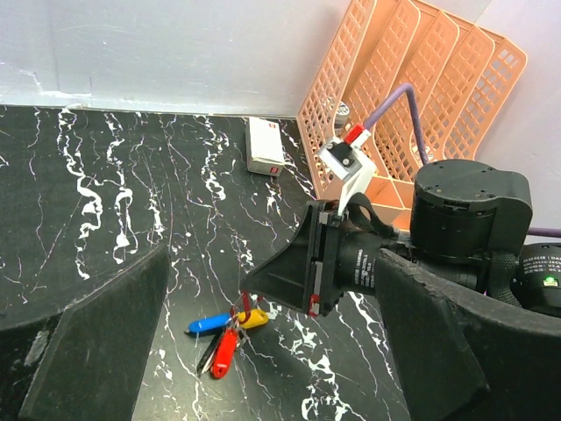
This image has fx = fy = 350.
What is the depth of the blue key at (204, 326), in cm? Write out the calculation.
True span ≈ 4.6 cm
Edge pixels: (188, 330), (231, 320)
Apparent span = √((231 - 188)² + (330 - 320)²) = 44 px
Depth = focal length × true span / apparent span = 350 × 4.6 / 44 = 36.6 cm
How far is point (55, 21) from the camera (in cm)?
45.5
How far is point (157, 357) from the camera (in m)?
0.340
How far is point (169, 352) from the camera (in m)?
0.347
